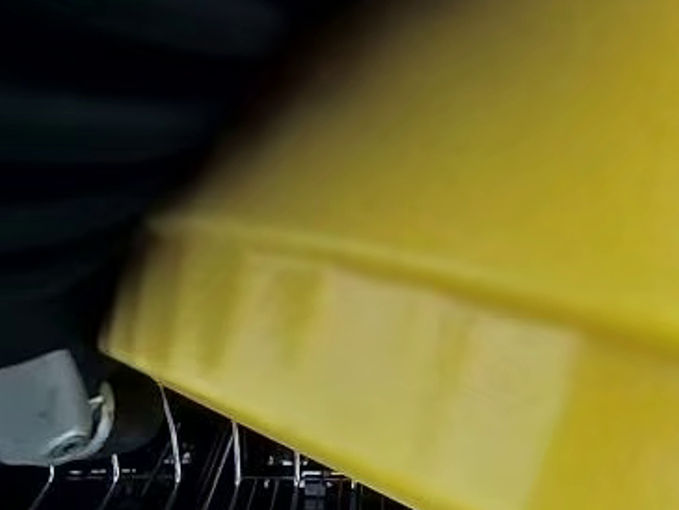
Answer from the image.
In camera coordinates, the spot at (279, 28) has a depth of seven centimetres.
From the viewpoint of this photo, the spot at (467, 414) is six centimetres away.
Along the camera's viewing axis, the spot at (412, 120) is seven centimetres out.
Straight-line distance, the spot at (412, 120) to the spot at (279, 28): two centimetres.
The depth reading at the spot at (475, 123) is six centimetres.
